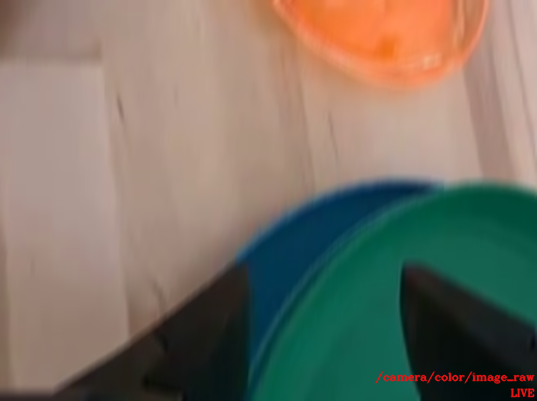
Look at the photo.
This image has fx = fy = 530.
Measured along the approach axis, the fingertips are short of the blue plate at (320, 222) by 12.6 cm.
